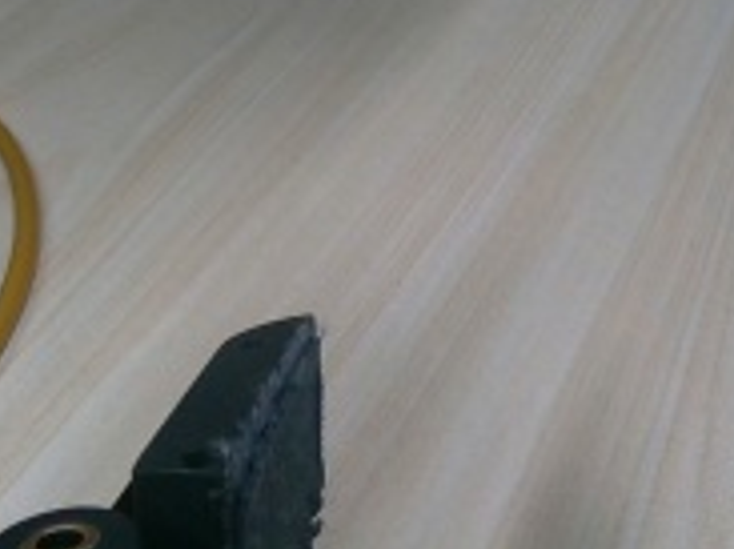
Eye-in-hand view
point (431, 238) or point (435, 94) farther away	point (435, 94)
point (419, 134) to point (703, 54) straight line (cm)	8.9
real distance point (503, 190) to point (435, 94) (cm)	3.9
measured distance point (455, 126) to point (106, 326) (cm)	9.9
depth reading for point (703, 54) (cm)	24.3
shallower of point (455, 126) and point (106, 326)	point (106, 326)
